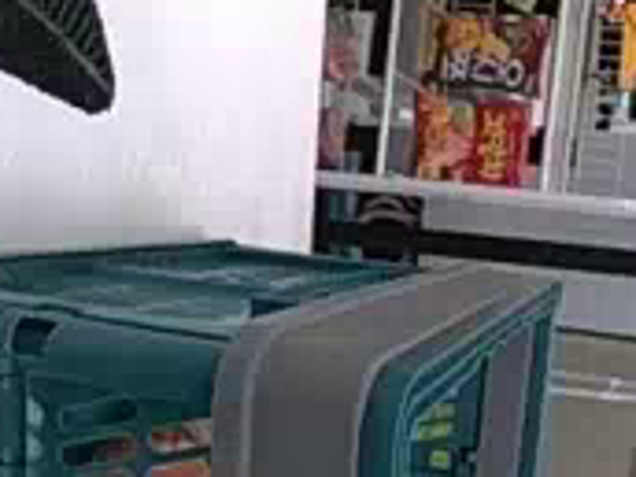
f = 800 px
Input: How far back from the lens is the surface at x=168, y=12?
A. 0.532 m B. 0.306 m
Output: A
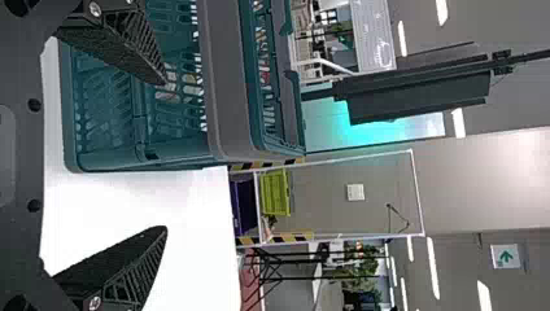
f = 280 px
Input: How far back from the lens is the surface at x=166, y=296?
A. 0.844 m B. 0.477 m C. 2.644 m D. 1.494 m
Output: B
